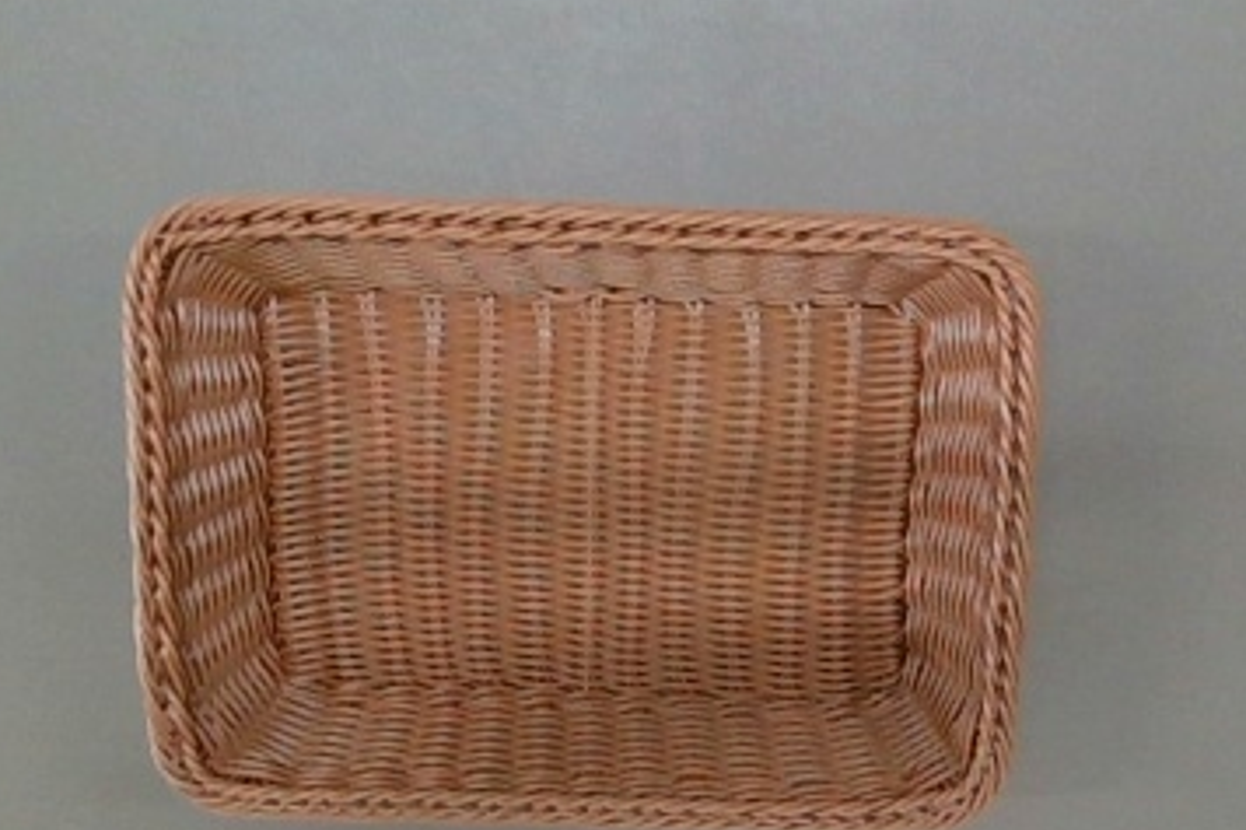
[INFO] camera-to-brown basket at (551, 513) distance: 0.576 metres.
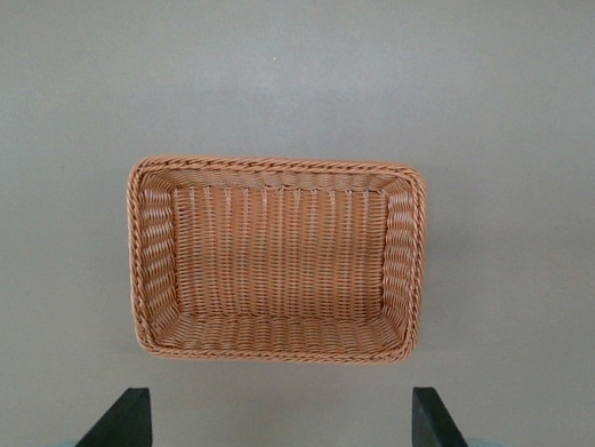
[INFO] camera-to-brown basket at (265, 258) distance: 0.574 metres.
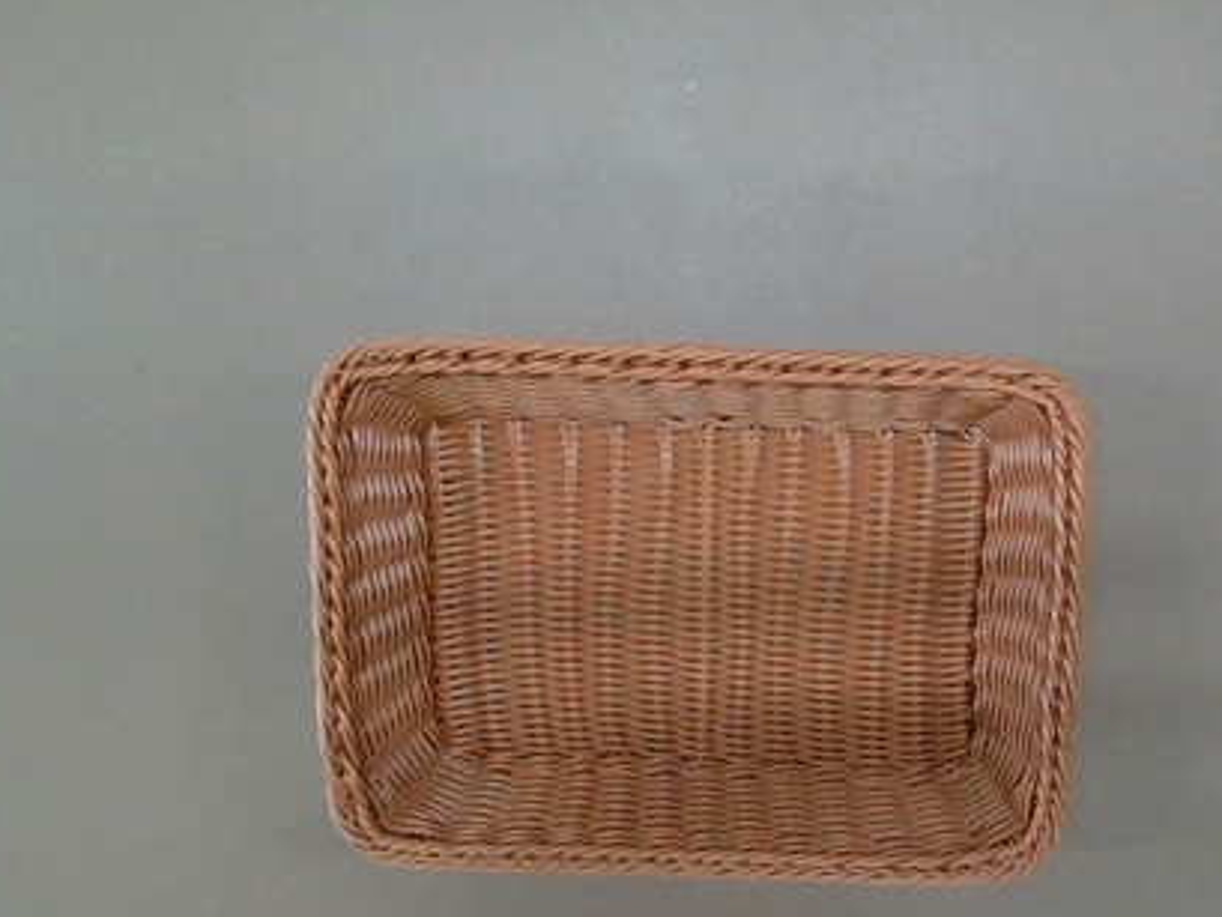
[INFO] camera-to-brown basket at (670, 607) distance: 0.576 metres.
